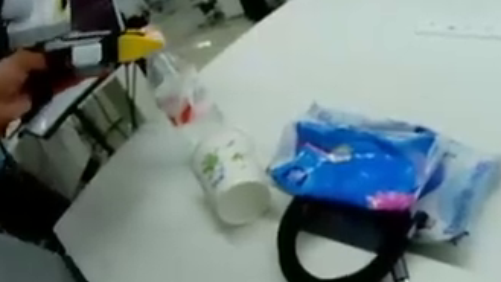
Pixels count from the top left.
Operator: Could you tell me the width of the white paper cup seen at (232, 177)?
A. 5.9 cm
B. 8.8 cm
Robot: A.
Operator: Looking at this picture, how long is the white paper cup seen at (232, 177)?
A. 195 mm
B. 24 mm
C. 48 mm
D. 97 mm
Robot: D.
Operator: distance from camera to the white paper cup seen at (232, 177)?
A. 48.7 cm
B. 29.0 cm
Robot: B.
